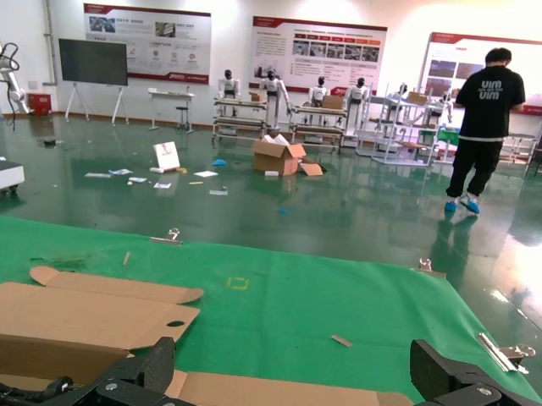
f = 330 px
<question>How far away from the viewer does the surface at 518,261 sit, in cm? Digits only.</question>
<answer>236.8</answer>
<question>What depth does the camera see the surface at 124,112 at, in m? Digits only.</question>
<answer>6.282</answer>
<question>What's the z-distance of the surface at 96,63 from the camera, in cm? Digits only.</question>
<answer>594.8</answer>
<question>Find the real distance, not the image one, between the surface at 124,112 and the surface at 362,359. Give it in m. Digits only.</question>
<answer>6.814</answer>
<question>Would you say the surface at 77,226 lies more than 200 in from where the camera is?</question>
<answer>no</answer>
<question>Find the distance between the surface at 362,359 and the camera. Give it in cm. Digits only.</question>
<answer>47.4</answer>
